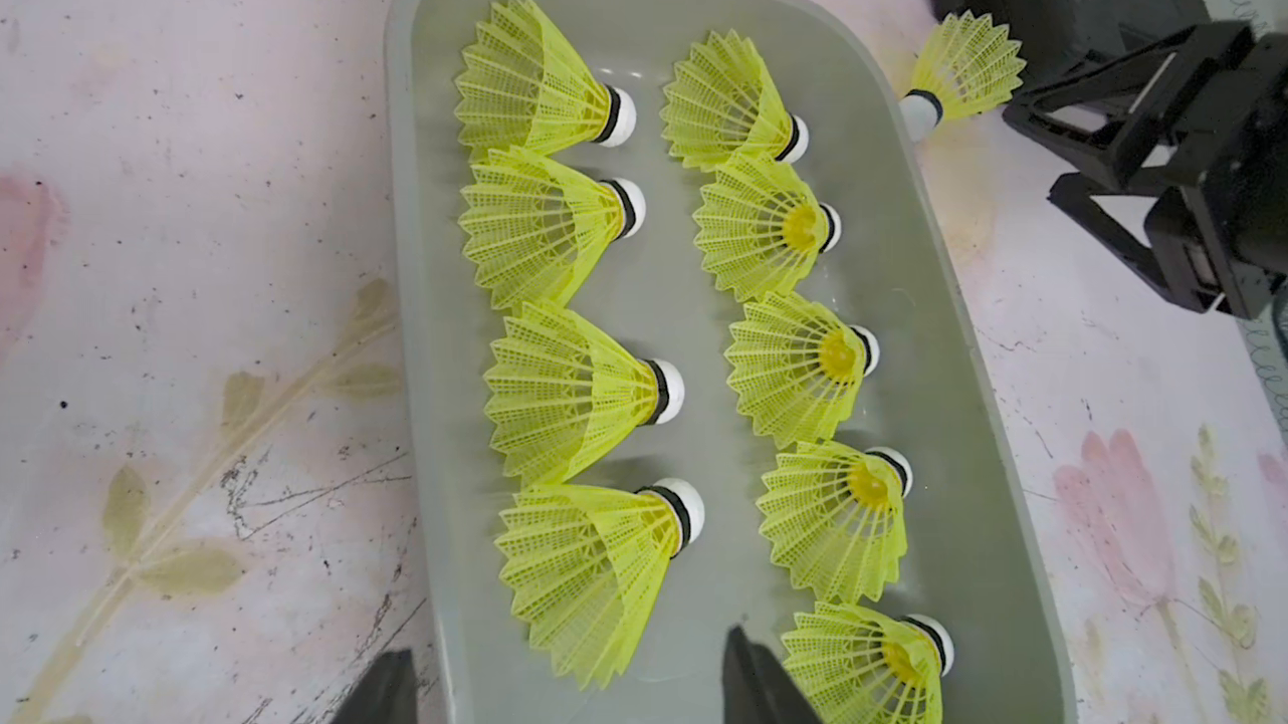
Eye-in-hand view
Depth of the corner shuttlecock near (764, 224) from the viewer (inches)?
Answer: approx. 13.0 inches
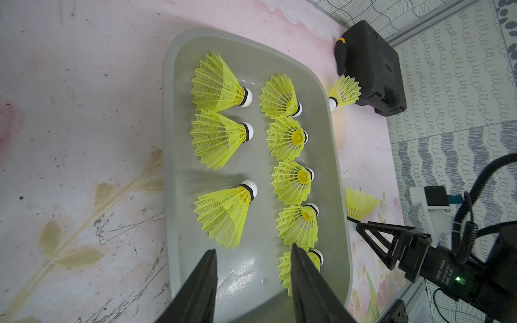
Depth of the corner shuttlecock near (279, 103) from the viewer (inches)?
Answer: approx. 11.3 inches
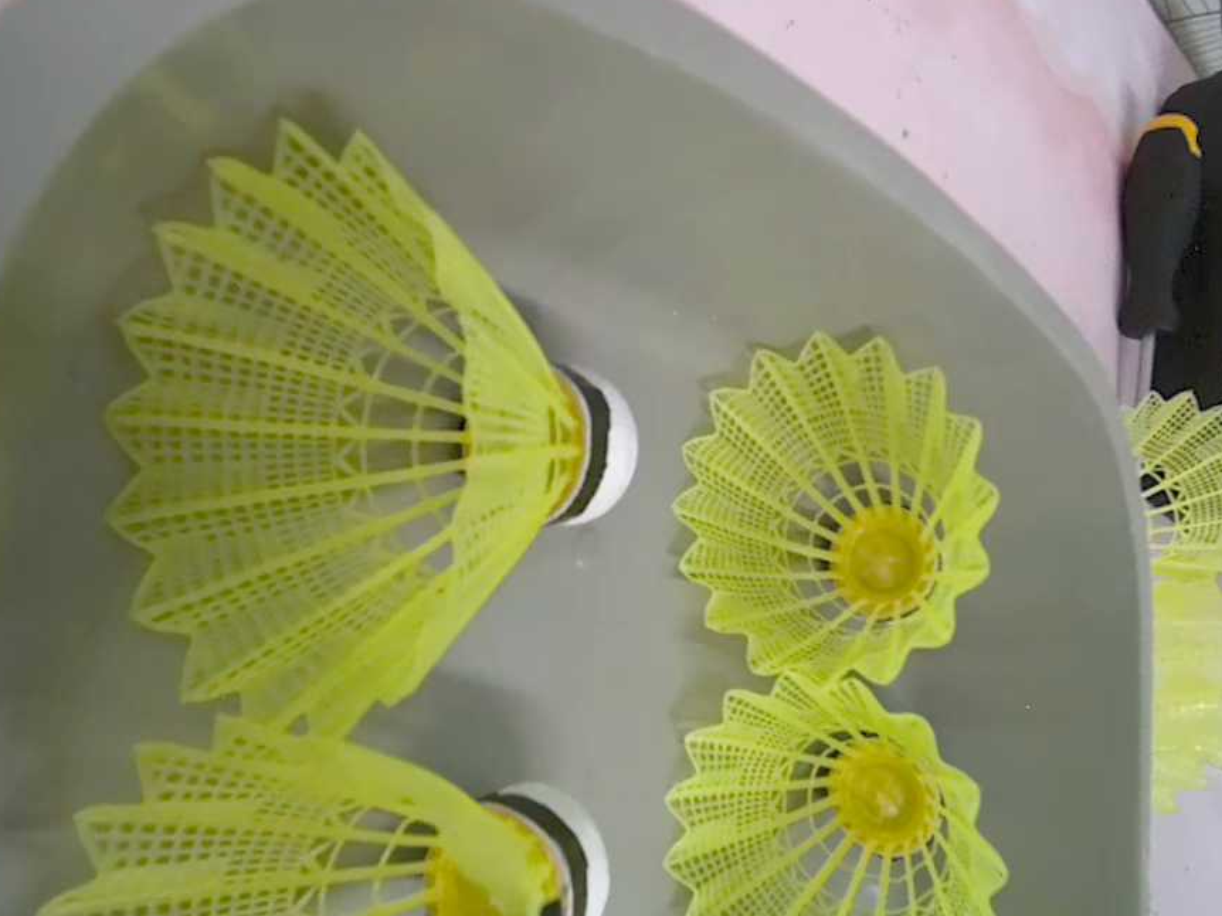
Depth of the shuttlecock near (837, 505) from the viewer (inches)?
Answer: approx. 7.8 inches
